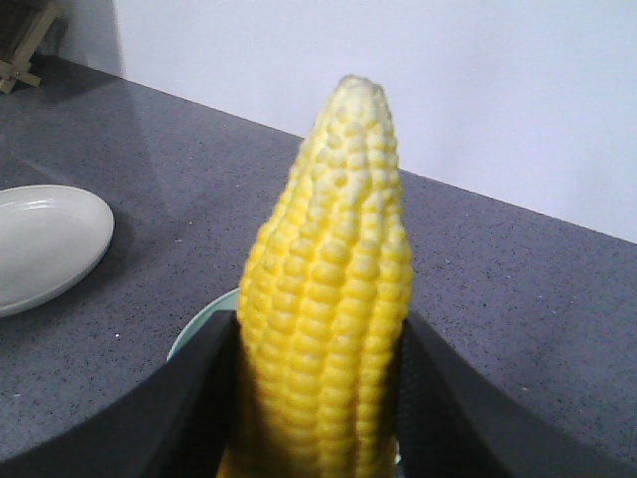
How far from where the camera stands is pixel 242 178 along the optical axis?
0.641m

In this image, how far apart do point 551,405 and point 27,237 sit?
536 mm

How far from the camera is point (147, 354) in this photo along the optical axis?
42.6 centimetres

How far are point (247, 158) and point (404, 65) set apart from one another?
24.1 cm

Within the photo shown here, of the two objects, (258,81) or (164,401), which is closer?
(164,401)

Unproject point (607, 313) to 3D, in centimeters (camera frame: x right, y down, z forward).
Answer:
(26.8, 6.9, 46.6)

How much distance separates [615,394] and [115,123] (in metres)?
0.718

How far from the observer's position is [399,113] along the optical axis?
0.613m

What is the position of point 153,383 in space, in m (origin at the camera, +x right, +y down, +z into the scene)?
(-0.027, 0.024, 0.084)

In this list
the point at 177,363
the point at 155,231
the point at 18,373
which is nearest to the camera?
the point at 177,363

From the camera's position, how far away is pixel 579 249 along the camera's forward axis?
53.3 centimetres

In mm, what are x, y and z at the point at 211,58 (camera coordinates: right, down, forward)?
(-161, -273, 744)

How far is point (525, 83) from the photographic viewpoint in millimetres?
515

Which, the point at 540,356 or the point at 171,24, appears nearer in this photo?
the point at 540,356

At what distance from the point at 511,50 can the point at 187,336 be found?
421mm

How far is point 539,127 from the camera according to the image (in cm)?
53.1

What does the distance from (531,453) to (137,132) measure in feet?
2.480

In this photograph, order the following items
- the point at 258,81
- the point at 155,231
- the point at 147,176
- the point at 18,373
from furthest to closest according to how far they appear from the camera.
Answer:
1. the point at 258,81
2. the point at 147,176
3. the point at 155,231
4. the point at 18,373

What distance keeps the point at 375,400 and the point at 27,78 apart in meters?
0.937

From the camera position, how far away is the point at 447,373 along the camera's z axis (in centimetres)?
8.9

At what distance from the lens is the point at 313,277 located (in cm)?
9.8

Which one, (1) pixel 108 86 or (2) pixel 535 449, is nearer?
(2) pixel 535 449

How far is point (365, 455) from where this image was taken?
0.102 meters
